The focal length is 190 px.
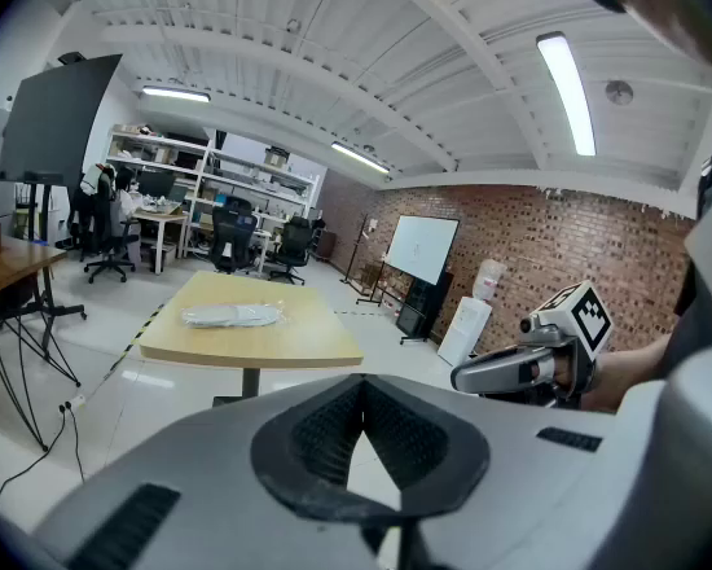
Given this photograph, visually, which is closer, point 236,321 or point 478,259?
point 236,321

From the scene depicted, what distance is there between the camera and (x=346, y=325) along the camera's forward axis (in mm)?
2432

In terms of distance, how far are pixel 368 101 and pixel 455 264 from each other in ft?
8.12

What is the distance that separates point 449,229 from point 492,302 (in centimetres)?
105.5

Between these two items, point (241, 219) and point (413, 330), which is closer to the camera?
point (241, 219)

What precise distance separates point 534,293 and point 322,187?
8.16 m

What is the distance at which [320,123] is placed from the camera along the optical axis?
110.82 inches

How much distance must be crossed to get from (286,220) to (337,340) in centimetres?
316.0

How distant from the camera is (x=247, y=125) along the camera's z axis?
8.670 feet

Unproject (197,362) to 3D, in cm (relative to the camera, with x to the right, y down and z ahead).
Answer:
(-36.2, 17.8, 36.1)

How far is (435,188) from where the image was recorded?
10.076ft

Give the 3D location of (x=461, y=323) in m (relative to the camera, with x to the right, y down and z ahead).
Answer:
(1.251, 0.460, 2.130)

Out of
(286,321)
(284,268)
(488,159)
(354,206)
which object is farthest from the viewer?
(354,206)

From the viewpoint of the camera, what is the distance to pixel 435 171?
10.256 ft

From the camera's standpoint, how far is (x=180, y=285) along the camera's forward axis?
6.023 feet

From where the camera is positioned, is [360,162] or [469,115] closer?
[469,115]

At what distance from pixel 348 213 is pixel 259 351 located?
5.63 m

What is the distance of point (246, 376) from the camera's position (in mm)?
731

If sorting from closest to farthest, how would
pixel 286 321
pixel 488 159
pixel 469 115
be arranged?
pixel 286 321
pixel 469 115
pixel 488 159

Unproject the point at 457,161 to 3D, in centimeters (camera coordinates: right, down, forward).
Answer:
(170.8, -208.6, 272.6)

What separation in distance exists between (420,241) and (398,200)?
5.515 feet

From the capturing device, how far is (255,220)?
6.380ft

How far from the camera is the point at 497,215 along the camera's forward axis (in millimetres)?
2133
